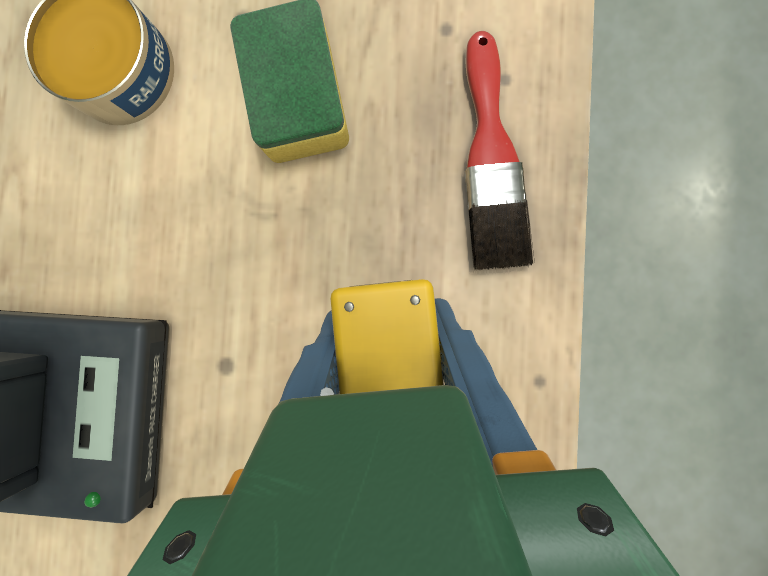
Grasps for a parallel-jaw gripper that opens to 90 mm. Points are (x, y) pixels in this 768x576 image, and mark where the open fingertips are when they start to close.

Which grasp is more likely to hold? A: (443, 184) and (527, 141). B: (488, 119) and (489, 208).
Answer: A

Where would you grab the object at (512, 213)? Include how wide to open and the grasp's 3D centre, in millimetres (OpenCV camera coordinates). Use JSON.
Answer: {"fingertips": [[450, 157], [528, 147]], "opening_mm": 59, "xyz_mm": [80, -103, 231]}

